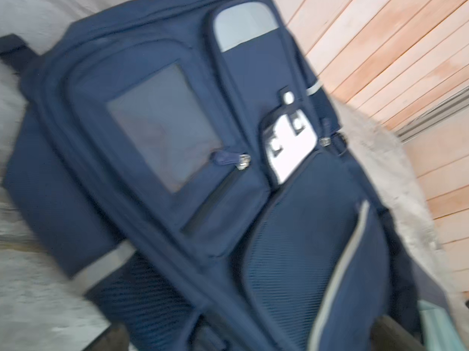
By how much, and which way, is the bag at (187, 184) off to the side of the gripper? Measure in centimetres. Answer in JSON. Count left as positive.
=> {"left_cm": 4.5}
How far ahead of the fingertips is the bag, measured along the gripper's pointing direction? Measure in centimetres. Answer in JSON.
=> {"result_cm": 11.1}
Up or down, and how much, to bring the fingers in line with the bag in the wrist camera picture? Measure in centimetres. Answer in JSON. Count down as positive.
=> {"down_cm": -0.3}
